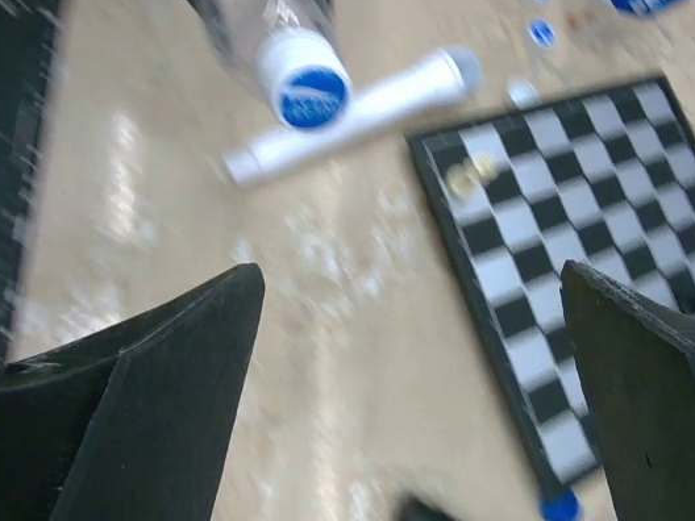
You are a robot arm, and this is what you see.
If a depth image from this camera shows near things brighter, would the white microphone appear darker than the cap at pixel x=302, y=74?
Yes
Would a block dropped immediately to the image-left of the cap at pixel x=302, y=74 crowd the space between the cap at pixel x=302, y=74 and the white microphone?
No
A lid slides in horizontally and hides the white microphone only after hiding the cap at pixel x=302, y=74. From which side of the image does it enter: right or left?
Left
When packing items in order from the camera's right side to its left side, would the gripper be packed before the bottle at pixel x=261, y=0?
Yes
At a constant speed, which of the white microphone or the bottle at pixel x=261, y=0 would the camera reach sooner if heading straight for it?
The bottle
